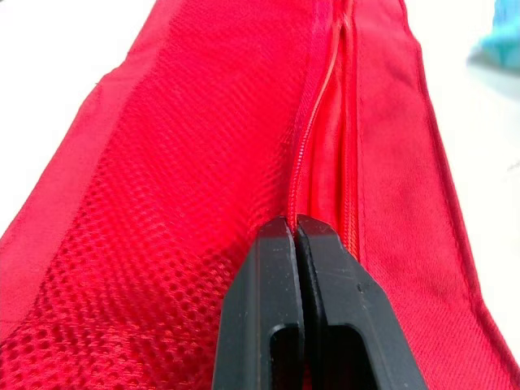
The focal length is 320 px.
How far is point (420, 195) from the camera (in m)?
0.121
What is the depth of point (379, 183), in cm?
12.0
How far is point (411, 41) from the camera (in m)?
0.173
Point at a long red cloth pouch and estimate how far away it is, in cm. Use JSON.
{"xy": [147, 187], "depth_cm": 12.0}
